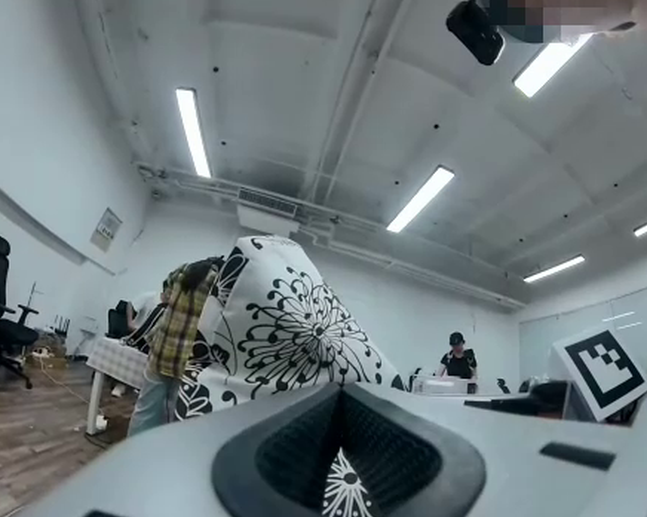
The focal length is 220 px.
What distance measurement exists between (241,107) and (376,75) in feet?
5.176

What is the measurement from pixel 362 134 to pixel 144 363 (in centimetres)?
312.4

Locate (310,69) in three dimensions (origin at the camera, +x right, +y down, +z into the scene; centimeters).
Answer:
(-15.0, -189.0, 188.2)

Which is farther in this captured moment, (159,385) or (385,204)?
(385,204)

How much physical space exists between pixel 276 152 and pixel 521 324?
618.5cm

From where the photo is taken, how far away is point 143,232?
10.882 ft

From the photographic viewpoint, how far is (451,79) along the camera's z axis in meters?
1.715

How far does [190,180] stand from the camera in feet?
10.624

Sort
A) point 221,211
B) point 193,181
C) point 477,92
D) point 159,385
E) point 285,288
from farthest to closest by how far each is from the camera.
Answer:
1. point 221,211
2. point 193,181
3. point 477,92
4. point 159,385
5. point 285,288

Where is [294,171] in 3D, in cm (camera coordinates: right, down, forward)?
(-43.2, -128.1, 320.3)

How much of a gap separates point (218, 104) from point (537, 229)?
5452 mm

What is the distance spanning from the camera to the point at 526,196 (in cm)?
266.6

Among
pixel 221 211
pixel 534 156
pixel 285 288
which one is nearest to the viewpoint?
pixel 285 288

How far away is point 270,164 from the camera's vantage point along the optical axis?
312.9 cm

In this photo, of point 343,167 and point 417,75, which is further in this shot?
point 343,167

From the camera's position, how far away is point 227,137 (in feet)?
9.060

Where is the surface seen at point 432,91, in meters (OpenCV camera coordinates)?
(1.099, -1.766, 1.893)

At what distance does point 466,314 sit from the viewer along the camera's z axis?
4.091m

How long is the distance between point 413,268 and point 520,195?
210.0 centimetres

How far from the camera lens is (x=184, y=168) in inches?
127.78

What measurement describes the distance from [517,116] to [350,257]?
320.5 cm

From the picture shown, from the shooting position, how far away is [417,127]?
2.327 meters

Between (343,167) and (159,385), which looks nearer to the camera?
(159,385)
